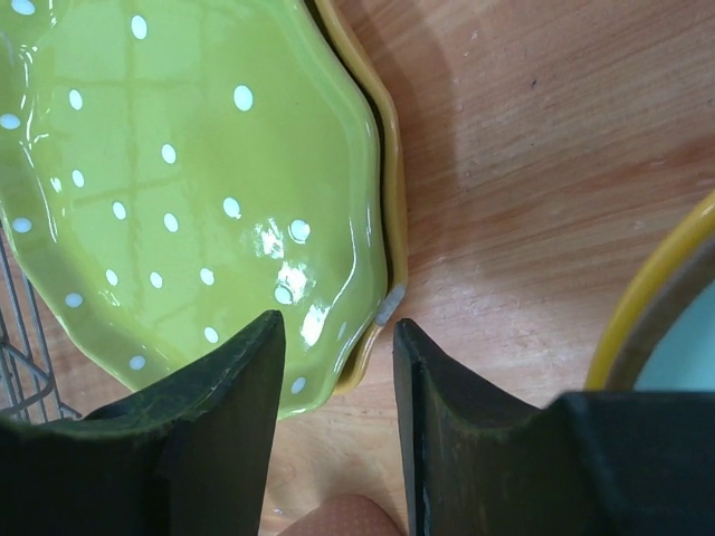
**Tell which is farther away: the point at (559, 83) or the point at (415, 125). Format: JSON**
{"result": "point at (415, 125)"}

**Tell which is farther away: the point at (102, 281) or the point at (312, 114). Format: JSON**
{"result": "point at (102, 281)"}

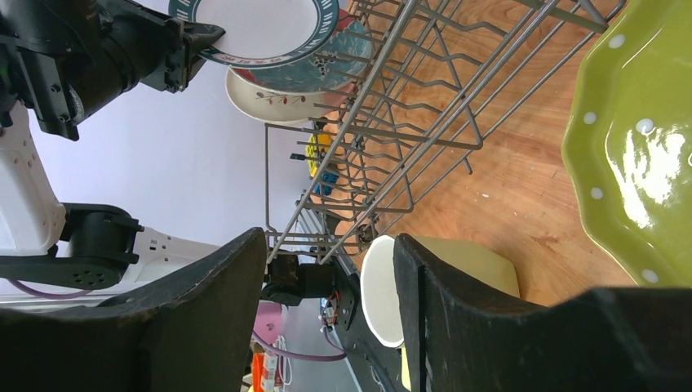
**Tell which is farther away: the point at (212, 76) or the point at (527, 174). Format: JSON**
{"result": "point at (212, 76)"}

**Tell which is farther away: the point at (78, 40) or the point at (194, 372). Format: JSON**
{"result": "point at (78, 40)"}

